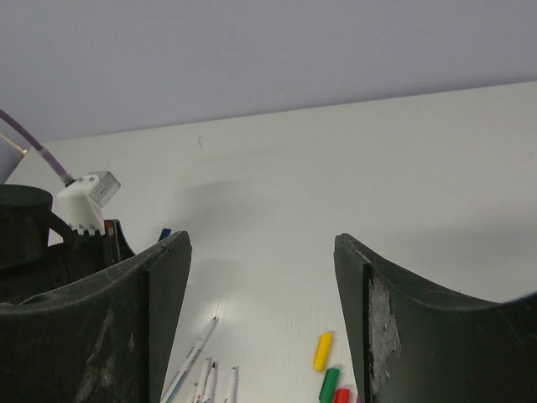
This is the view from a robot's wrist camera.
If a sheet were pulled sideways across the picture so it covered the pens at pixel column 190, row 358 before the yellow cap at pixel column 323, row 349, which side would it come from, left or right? left
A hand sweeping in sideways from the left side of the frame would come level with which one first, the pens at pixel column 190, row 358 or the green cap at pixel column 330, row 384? the pens
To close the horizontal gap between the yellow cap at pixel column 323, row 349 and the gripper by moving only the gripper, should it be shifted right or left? right
